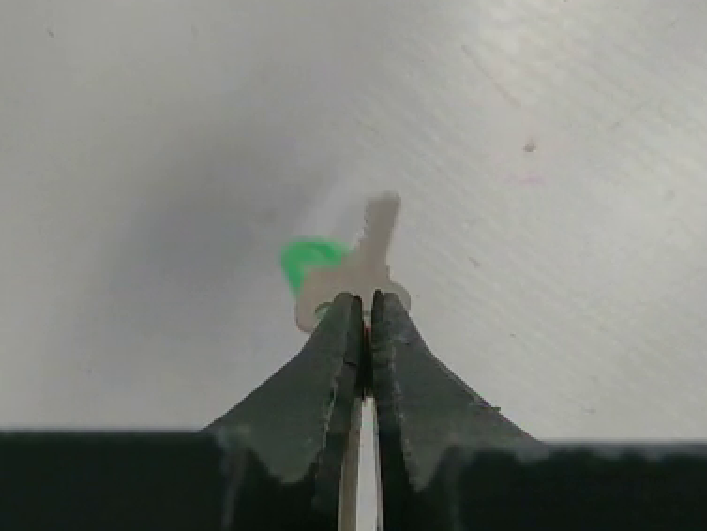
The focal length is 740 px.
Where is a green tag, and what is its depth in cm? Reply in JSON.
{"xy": [306, 254], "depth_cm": 23.0}
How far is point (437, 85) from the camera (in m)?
0.21
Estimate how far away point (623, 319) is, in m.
0.23
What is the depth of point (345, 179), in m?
0.22
